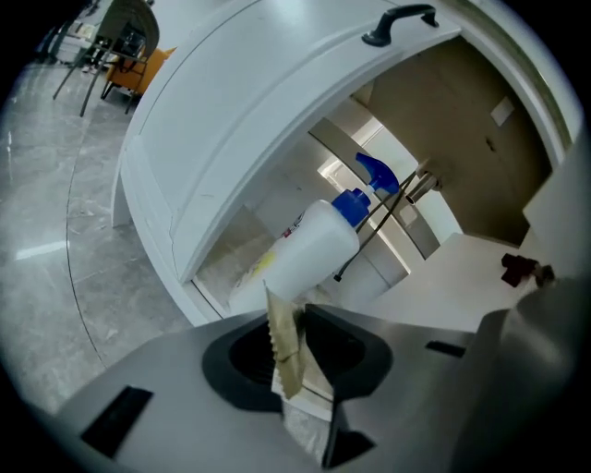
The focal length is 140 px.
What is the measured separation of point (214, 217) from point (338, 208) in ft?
0.311

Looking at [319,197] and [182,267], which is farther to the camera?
[319,197]

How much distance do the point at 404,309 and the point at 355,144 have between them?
0.510 metres

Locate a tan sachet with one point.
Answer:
(284, 344)

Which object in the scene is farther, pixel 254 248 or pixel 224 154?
pixel 254 248

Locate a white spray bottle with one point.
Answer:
(304, 253)

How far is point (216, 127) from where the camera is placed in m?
0.078

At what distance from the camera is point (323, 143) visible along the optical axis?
445 millimetres

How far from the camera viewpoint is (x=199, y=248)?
10.1 centimetres

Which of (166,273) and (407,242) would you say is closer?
(166,273)

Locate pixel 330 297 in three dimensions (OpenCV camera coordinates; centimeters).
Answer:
(8.8, 15.3, 32.6)

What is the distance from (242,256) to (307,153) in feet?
1.568

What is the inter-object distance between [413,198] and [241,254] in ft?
1.294

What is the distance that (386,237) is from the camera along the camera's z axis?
0.504m

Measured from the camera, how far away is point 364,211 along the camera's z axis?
0.107m

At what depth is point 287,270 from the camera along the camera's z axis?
0.100 meters

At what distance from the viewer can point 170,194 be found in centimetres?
10.1

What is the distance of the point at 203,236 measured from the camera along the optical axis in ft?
0.314

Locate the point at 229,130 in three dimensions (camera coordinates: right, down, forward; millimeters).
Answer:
(-44, -71, 75)
